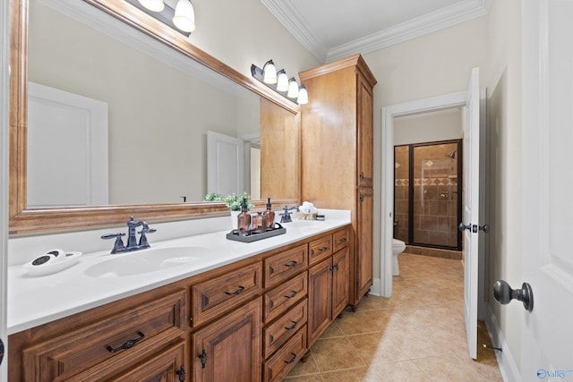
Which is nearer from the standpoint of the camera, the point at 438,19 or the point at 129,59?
the point at 129,59

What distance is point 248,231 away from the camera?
1418mm

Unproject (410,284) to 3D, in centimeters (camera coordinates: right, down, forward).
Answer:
(147, 112, 295)

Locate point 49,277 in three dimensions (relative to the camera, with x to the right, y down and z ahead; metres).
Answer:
(-0.74, 0.27, 0.78)

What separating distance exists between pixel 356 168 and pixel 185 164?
1465 millimetres

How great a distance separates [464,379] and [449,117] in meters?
4.20

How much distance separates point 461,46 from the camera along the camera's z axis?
2.33m

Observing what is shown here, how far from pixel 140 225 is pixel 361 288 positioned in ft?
6.58

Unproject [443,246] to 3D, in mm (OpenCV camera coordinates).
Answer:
(2750, 971, 4352)

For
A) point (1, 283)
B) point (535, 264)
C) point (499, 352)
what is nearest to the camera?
point (1, 283)

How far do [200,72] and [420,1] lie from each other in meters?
2.06

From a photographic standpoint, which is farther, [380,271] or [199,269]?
[380,271]

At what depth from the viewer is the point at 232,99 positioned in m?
1.81

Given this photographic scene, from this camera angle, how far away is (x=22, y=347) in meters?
0.53

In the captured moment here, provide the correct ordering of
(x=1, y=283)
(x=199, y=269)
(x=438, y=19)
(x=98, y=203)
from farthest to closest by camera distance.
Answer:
1. (x=438, y=19)
2. (x=98, y=203)
3. (x=199, y=269)
4. (x=1, y=283)

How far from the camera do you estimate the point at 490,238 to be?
2.10 meters

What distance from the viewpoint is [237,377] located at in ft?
3.49

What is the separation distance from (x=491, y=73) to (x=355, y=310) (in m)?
2.33

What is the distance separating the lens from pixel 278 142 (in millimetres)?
2297

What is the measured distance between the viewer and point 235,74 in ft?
5.89

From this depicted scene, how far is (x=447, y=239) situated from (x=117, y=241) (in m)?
4.87

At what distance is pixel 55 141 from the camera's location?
39.0 inches

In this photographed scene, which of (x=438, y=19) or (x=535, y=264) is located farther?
(x=438, y=19)
